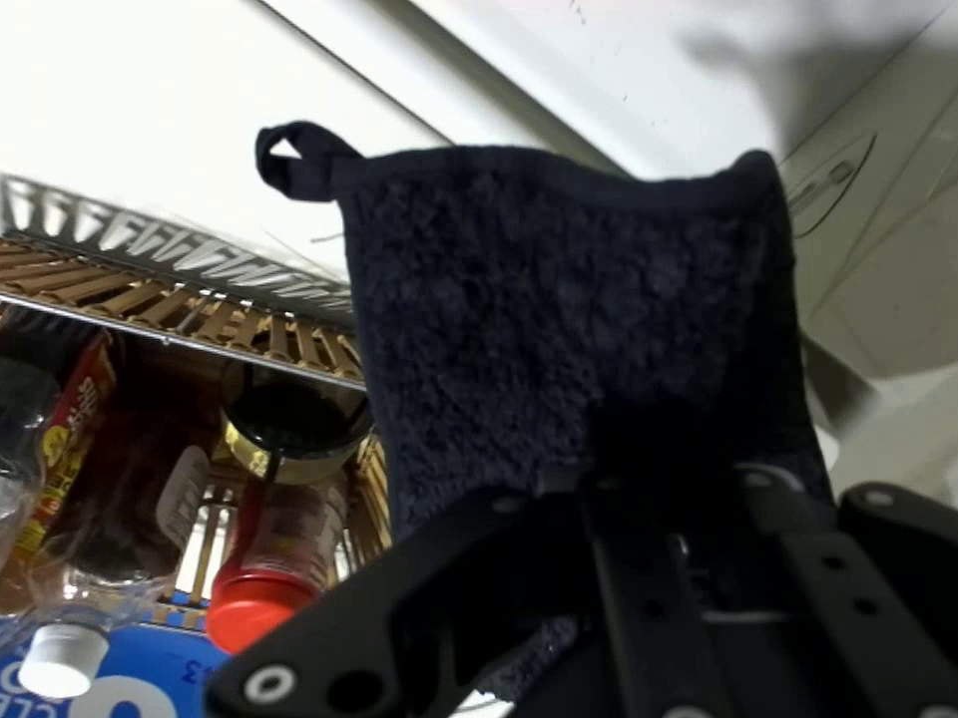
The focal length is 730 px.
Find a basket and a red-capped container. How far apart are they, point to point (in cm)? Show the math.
Basket: pixel (86, 260), depth ~ 41.7 cm
Red-capped container: pixel (272, 576), depth ~ 45.0 cm
Gap across the image ~ 21.3 cm
Depth gap = 45.0 - 41.7 = 3.3 cm
Distance = sqrt(gap across the image**2 + depth gap**2) = sqrt(21.3**2 + 3.3**2) = 21.6 cm
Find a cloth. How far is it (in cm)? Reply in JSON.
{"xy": [574, 292], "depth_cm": 14.1}
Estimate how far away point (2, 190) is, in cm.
40.0
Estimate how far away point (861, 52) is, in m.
0.373
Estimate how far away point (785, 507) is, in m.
0.119
